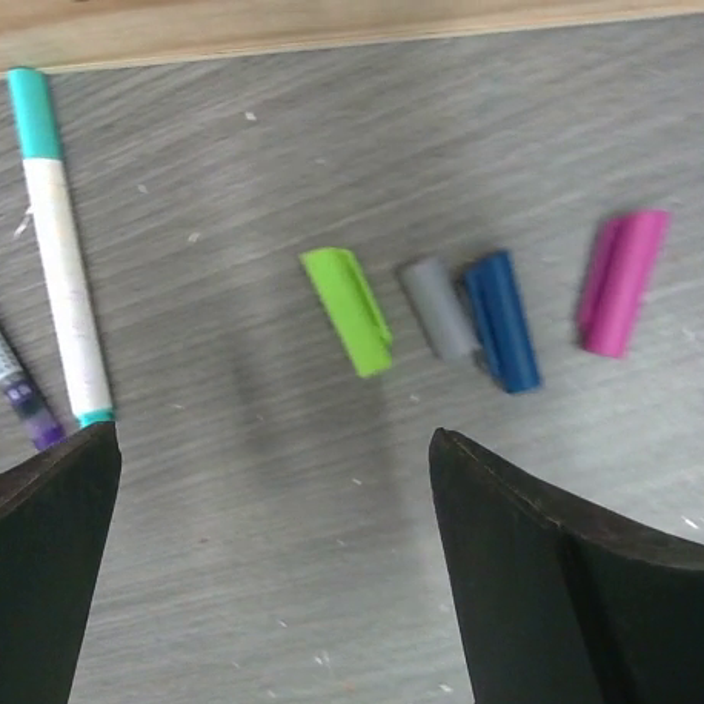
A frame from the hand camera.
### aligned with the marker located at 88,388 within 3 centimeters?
no

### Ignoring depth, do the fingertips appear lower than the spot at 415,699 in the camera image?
No.

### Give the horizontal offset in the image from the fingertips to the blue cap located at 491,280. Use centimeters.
For the blue cap located at 491,280: 6.2 centimeters right.

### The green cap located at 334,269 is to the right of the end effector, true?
yes

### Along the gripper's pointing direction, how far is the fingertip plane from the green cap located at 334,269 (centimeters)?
Around 5.6 centimeters to go.

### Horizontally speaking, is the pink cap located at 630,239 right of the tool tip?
yes

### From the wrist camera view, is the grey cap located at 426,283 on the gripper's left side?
no

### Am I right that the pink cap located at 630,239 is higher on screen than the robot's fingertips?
Yes.

